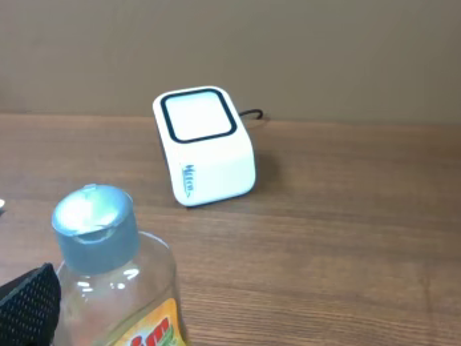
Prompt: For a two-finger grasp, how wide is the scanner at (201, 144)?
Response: Looks like 8.9 cm.

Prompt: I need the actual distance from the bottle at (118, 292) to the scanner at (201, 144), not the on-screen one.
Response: Around 27.6 cm, point to point.

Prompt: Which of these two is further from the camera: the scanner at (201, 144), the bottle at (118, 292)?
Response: The scanner is farther.

